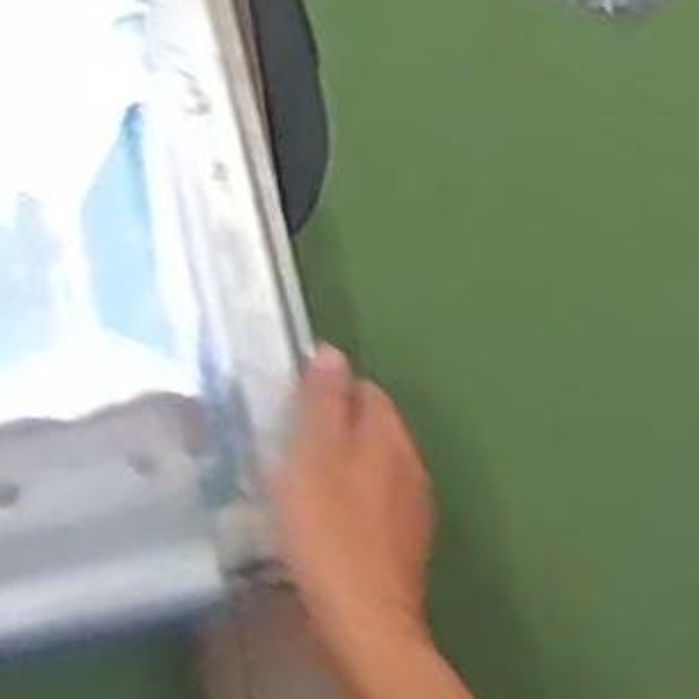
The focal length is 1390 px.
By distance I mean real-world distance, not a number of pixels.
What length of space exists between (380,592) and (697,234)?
0.285 m

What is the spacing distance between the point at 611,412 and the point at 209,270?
215 mm

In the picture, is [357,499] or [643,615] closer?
[357,499]

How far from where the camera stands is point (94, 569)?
568 millimetres

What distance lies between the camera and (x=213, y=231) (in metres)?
0.658

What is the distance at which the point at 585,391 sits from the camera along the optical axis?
28.06 inches

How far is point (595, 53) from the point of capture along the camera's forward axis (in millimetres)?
762

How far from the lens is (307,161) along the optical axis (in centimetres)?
72.8

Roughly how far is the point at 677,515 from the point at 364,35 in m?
0.295

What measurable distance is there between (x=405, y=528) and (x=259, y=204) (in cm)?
17.3

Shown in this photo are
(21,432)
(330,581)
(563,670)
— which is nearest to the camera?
(330,581)

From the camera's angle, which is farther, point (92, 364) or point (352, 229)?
point (352, 229)

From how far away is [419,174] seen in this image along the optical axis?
2.410 ft

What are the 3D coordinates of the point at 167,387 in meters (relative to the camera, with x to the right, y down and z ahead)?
(-0.084, 0.017, 0.646)

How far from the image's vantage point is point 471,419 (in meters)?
0.712

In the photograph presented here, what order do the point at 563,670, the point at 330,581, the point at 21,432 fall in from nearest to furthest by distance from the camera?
the point at 330,581 → the point at 21,432 → the point at 563,670

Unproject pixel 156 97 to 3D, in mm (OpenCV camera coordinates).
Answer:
(-98, -128, 696)

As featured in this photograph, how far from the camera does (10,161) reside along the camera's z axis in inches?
26.50

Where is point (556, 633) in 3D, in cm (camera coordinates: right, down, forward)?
(9.9, 13.7, 70.0)

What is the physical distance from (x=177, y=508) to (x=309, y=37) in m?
0.284

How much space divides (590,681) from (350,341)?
0.655 feet

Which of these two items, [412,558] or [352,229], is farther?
[352,229]

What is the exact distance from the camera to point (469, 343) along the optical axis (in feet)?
2.343
